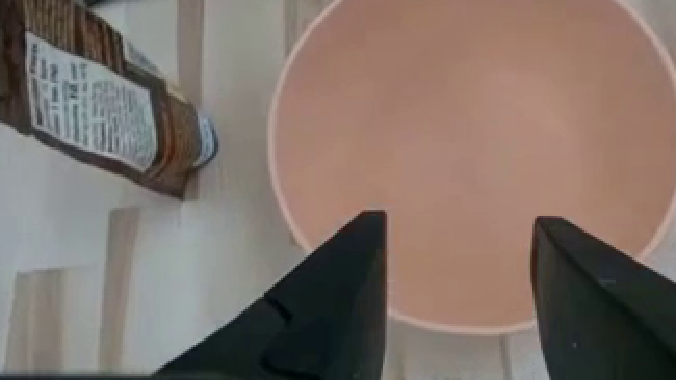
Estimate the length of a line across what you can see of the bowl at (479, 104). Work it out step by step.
Real span ≈ 14.8 cm
Edge pixels: (302, 246), (645, 26)
Span in pixels = √((645 - 302)² + (246 - 26)²) = 407 px
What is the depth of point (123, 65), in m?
0.28
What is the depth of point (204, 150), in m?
0.32
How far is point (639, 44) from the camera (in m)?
0.25
